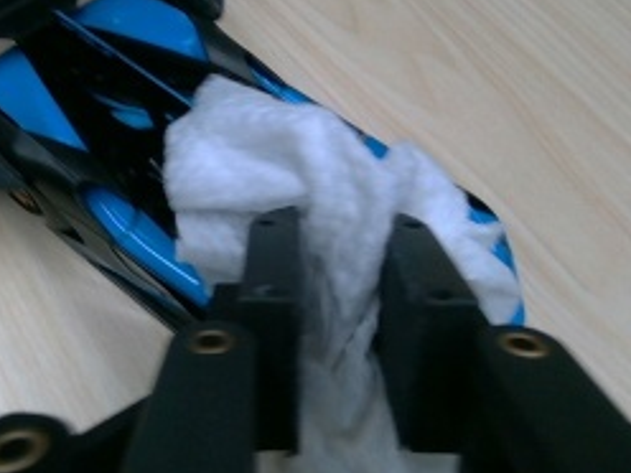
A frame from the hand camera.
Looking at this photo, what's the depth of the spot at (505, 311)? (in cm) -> About 10.3 cm
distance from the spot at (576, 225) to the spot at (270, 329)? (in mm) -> About 129 mm
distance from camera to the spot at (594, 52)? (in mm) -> About 215 mm
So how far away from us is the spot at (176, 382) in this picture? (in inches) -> About 2.4 in
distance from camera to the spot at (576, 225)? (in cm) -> About 17.0 cm
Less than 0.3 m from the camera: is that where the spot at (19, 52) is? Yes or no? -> Yes
